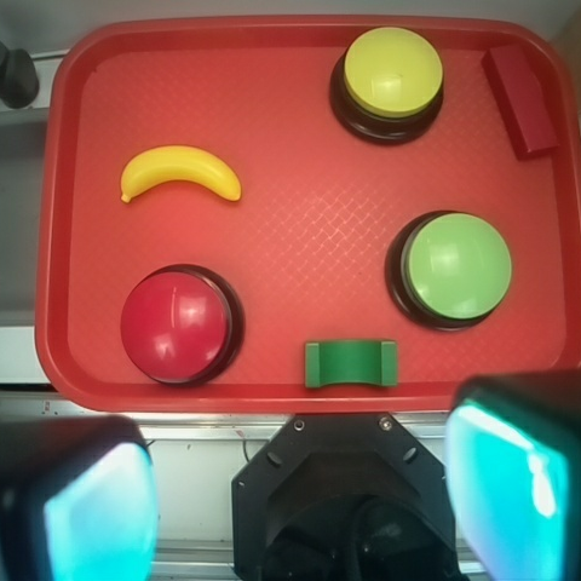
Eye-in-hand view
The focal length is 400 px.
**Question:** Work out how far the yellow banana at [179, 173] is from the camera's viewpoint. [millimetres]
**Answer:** 283 mm.

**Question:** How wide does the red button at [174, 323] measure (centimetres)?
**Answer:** 7.0 cm.

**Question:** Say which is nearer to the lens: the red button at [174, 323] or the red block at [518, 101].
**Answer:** The red button.

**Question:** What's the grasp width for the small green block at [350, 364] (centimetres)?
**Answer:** 2.9 cm.

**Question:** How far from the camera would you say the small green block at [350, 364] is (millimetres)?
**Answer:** 266 mm.

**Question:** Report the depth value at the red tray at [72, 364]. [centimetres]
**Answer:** 28.1 cm.

